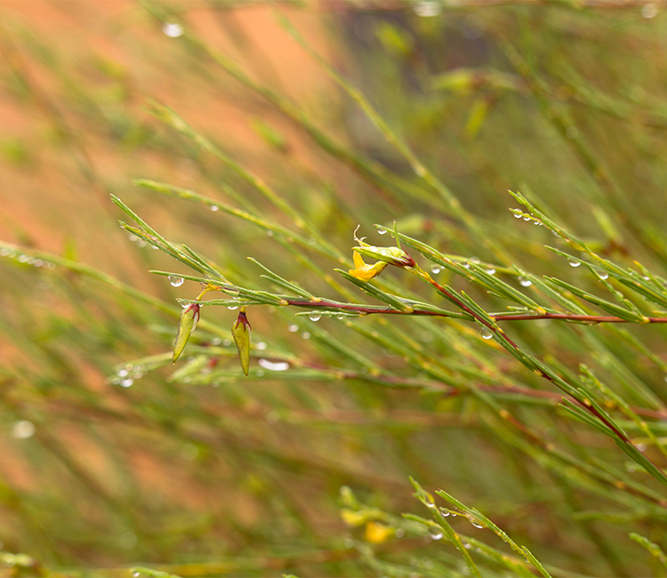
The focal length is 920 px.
Q: Report the depth value at the green seed pod at <242, 339>.
A: It's 21 centimeters away.
